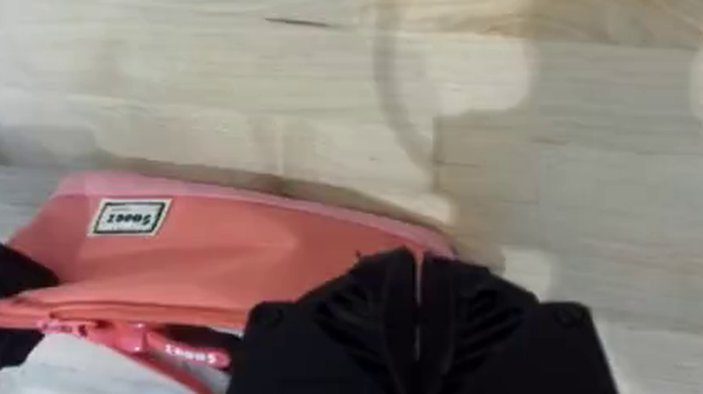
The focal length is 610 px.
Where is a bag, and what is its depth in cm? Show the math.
Location: (207, 242)
Edges: (194, 390), (231, 187)
Apparent span = √((231 − 194)² + (390 − 187)²) = 206 px
Actual span ≈ 9.6 cm
Depth = focal length × actual span / apparent span = 610 × 9.6 / 206 = 28.4 cm
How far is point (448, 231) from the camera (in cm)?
31.3
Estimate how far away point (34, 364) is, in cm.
40.5
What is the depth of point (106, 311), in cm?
24.8
